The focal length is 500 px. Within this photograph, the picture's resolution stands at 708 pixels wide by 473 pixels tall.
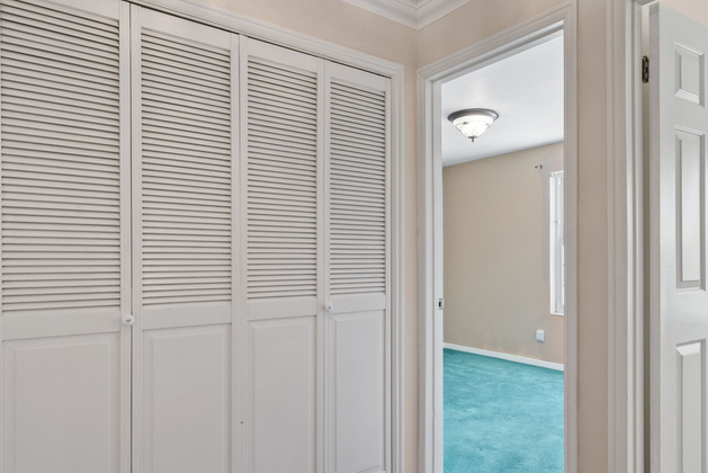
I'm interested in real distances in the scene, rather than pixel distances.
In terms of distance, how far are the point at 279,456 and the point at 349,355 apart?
0.53m

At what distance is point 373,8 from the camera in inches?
98.9

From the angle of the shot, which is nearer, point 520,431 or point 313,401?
point 313,401

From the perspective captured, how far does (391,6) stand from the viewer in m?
2.55

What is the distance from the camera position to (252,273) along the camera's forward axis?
213cm

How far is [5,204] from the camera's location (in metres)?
1.68

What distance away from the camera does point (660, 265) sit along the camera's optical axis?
1.71 m

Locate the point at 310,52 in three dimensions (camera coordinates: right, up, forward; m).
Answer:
(-0.18, 0.81, 2.31)

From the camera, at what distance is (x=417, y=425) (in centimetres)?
256

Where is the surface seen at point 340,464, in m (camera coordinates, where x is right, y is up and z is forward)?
(-0.06, -1.07, 2.31)

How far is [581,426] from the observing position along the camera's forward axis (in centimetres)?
181

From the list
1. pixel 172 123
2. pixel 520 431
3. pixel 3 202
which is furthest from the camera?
pixel 520 431

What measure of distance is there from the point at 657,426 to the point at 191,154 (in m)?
1.99

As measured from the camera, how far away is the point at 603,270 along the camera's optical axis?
5.75ft

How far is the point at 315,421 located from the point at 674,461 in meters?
1.46

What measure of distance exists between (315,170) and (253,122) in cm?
34

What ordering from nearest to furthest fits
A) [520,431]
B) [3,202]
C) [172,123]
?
[3,202], [172,123], [520,431]

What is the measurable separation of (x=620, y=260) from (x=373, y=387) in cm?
130

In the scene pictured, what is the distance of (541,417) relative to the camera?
3715mm

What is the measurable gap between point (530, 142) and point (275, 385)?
14.5ft

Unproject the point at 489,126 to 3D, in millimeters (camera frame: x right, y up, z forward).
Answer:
(1278, 1015, 4662)

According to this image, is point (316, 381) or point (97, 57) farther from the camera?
point (316, 381)

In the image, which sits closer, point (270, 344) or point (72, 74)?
point (72, 74)
